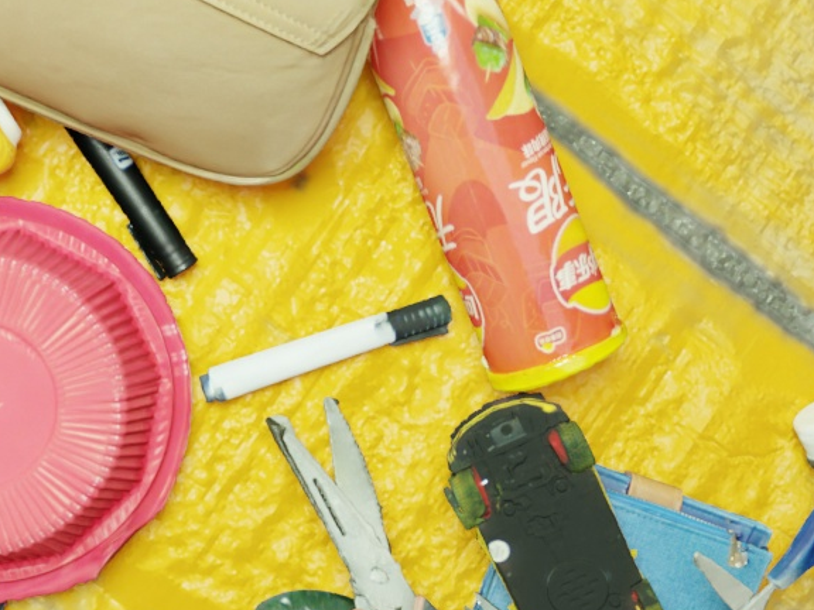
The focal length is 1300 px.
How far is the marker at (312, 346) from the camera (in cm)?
64.4
